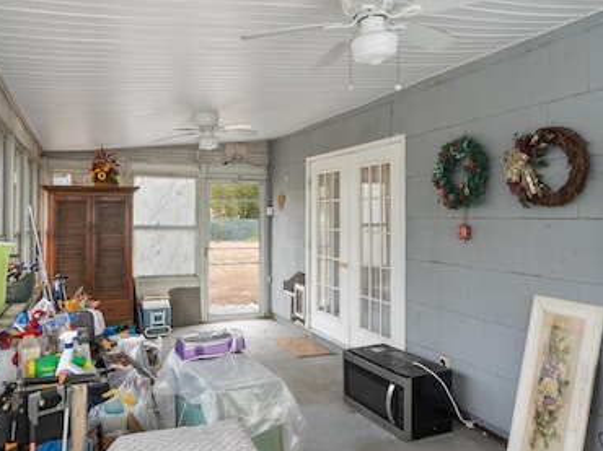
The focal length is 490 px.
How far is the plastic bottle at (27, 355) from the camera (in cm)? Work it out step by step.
Edge pixels: (39, 340), (18, 375)
Actual span ≈ 19.0 cm
Span in the image = √((39 - 18)² + (375 - 340)²) = 41 px
Depth = focal length · actual span / span in the image = 490 · 19.0 / 41 = 227.1 cm
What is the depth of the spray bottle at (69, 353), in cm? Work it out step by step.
Edge pixels: (71, 329), (62, 383)
Actual span ≈ 24.0 cm
Span in the image = √((71 - 62)² + (383 - 329)²) = 55 px
Depth = focal length · actual span / span in the image = 490 · 24.0 / 55 = 213.8 cm
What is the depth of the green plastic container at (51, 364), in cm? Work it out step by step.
Edge pixels: (25, 371), (91, 362)
Actual span ≈ 29.8 cm
Span in the image = √((91 - 25)² + (371 - 362)²) = 67 px
Depth = focal length · actual span / span in the image = 490 · 29.8 / 67 = 217.9 cm
